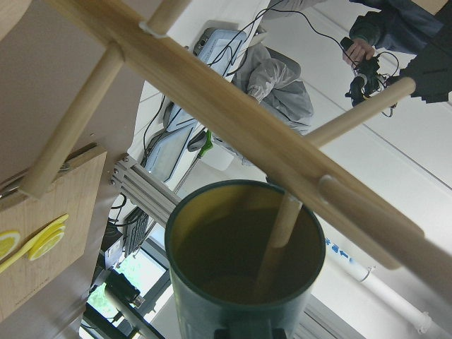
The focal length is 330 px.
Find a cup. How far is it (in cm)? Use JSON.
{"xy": [219, 227], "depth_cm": 19.8}
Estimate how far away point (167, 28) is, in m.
0.158
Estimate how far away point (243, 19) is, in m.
0.913
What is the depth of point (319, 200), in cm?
14.7
